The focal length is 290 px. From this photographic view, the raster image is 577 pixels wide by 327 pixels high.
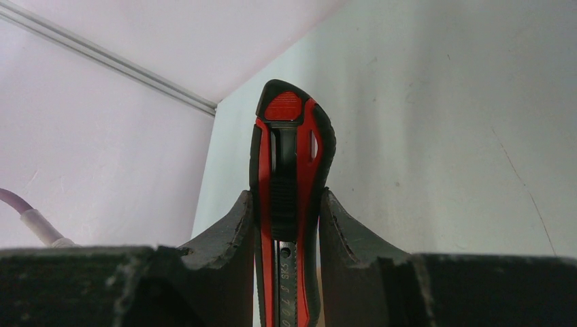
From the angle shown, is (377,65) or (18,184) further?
(18,184)

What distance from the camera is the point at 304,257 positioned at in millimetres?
139

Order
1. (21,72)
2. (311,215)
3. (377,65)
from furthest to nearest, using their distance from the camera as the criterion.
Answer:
(21,72)
(377,65)
(311,215)

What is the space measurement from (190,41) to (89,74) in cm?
27.2

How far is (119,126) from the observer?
73.3 centimetres

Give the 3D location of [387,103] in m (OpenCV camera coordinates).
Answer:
(0.131, -0.082, 0.398)

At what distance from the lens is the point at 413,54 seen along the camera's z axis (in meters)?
0.39

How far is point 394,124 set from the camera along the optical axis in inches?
14.87

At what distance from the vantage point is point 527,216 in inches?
9.63

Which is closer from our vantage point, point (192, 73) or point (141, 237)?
point (141, 237)

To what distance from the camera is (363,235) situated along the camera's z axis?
0.290 feet

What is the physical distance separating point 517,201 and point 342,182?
0.20 m

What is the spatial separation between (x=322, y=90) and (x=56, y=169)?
58.7 cm

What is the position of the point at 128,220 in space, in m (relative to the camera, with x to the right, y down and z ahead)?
(-0.385, 0.134, 0.691)

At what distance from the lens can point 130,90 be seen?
775mm

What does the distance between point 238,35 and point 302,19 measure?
0.15 metres

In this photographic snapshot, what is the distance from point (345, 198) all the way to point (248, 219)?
0.987 feet

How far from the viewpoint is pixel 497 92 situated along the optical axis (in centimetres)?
29.6

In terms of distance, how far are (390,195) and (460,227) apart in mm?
85

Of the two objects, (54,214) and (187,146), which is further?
(187,146)

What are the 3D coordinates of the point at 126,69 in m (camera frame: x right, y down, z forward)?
(-0.432, -0.249, 0.764)

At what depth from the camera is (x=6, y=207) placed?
55.3 centimetres

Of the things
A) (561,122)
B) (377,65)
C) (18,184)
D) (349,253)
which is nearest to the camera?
(349,253)
